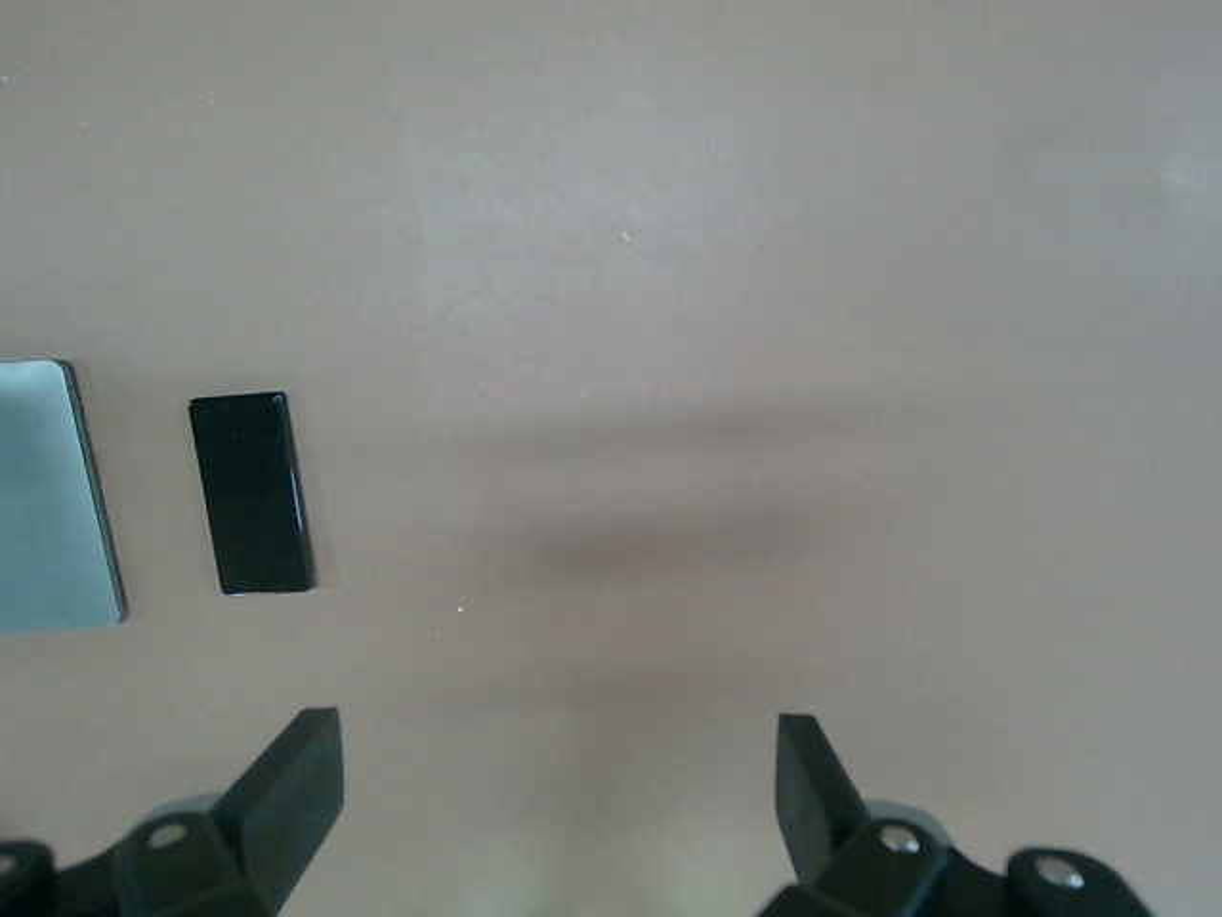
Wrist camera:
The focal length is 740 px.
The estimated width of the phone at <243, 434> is 8 centimetres.
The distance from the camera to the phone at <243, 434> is 56 centimetres.
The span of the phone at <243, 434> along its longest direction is 16 centimetres.
